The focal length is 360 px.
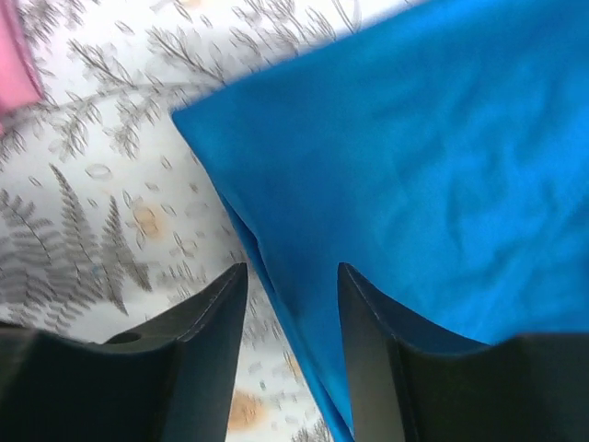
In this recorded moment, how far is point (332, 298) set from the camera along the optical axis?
0.573 feet

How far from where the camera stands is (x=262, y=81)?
144 millimetres

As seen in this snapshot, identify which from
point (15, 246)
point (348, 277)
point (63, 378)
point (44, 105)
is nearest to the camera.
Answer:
point (63, 378)

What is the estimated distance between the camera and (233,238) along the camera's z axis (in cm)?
17.0

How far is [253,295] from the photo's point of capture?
0.180 meters

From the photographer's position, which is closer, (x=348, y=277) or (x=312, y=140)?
(x=348, y=277)

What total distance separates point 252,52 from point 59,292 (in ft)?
0.484

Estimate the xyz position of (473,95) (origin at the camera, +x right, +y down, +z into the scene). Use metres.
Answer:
(0.073, -0.053, 0.147)

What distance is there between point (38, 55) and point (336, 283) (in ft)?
0.517

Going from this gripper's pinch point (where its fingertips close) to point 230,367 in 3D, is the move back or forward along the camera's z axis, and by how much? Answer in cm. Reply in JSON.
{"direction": "back", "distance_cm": 3.4}

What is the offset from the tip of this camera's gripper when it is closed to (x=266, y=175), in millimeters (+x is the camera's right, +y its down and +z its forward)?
(-11, -40, 5)

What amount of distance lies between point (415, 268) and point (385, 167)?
52 mm

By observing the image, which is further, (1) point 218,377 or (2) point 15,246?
(2) point 15,246

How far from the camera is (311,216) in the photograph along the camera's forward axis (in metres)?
0.161

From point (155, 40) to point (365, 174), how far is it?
3.97 inches

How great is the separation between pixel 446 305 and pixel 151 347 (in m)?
0.155

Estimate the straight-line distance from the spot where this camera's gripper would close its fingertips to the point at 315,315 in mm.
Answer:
38

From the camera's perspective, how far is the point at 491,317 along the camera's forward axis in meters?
0.183

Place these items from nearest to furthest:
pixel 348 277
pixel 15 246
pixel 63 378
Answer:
pixel 63 378 → pixel 348 277 → pixel 15 246

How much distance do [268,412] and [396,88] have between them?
18.2cm

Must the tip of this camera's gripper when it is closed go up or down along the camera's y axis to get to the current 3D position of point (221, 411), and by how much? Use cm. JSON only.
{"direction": "down", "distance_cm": 3.4}

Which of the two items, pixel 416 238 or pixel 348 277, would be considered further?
pixel 416 238

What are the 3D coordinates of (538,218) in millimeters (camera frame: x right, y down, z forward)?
(113, -3, 165)

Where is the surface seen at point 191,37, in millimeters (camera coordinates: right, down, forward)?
(-40, -74, 141)

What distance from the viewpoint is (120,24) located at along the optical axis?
13.9cm

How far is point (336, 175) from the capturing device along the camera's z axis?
15.7 centimetres

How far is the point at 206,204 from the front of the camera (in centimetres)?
16.4
